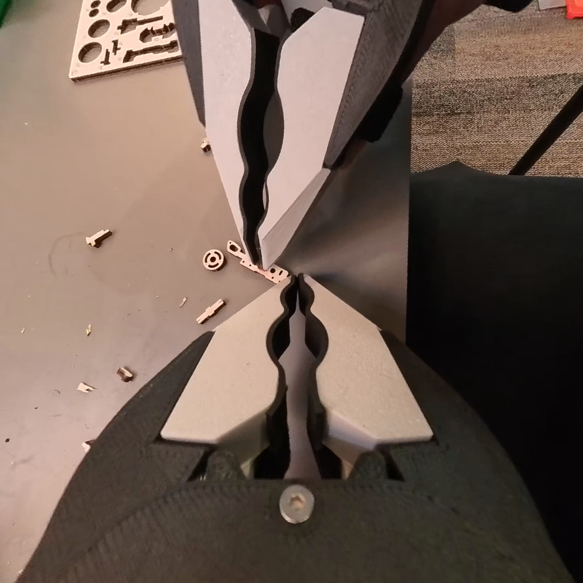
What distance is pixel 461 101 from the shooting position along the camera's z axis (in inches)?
37.54

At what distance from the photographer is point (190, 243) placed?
0.179m

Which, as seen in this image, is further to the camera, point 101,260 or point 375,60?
point 101,260

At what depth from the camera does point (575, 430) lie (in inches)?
4.52

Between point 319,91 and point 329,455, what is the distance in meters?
0.149

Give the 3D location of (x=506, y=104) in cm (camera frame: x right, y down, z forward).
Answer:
(69.0, -59.7, 92.3)

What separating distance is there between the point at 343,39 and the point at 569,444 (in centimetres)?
17.6

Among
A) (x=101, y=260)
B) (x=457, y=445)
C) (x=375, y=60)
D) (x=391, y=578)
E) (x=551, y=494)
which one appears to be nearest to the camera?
(x=391, y=578)

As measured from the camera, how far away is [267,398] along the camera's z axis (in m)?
0.071

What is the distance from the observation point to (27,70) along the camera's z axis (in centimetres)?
25.5

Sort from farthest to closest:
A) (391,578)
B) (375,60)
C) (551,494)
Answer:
1. (551,494)
2. (375,60)
3. (391,578)

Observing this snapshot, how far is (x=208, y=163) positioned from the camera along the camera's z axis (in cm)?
19.5

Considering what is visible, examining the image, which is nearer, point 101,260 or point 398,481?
point 398,481

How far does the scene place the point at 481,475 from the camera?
0.054m

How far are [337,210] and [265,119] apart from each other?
2.36 inches

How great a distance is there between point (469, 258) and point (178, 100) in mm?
223

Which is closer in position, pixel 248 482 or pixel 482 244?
pixel 248 482

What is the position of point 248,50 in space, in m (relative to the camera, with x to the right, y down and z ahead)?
(-0.015, -0.083, 0.103)

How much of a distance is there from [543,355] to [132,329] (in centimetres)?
21.7

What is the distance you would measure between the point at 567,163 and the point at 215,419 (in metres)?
1.207

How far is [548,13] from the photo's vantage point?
0.992m

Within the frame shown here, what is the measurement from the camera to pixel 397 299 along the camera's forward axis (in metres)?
0.147

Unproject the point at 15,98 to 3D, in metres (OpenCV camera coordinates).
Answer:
(-0.226, -0.157, 0.247)
